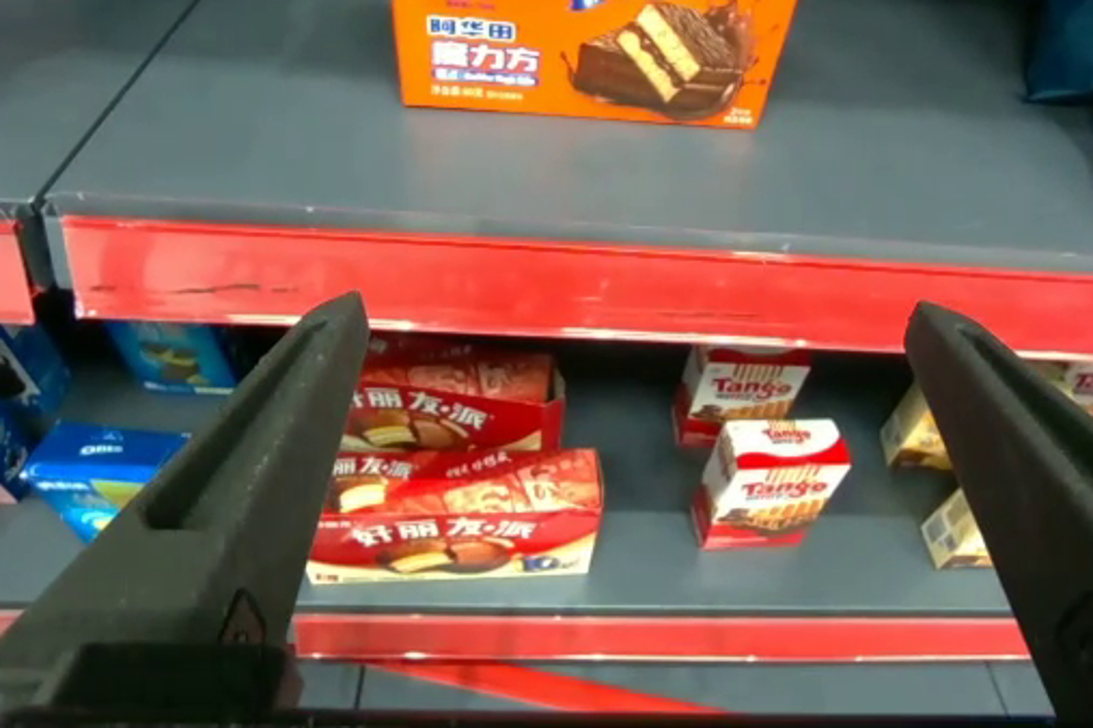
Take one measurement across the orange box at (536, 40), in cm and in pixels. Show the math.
Physical span ~ 17.7 cm
Edge pixels: (397, 40), (783, 40)
Apparent span = 783 - 397 = 386 px
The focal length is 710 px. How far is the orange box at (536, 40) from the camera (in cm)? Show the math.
Depth = focal length * physical span / apparent span = 710 * 17.7 / 386 = 32.6 cm
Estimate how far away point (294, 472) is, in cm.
9.1
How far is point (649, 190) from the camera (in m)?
0.314
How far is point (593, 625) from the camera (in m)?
0.613
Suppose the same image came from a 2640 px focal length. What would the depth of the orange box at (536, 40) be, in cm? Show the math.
Depth = focal length * physical span / apparent span = 2640 * 17.7 / 386 = 121.1 cm
